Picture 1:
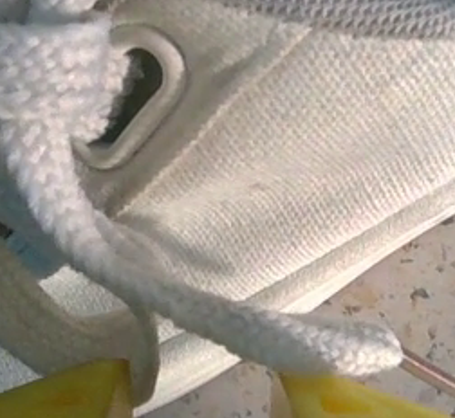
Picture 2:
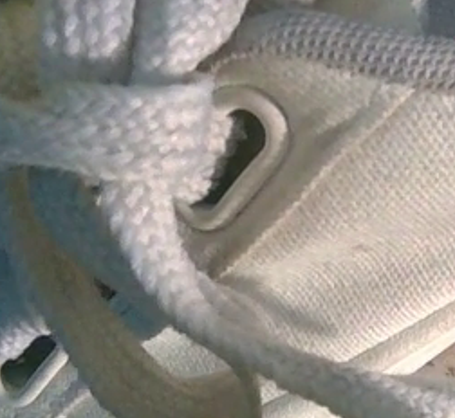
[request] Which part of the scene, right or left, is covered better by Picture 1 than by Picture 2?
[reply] Right.
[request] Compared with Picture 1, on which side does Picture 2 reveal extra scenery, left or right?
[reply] Left.
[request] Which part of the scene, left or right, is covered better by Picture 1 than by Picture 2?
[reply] Right.
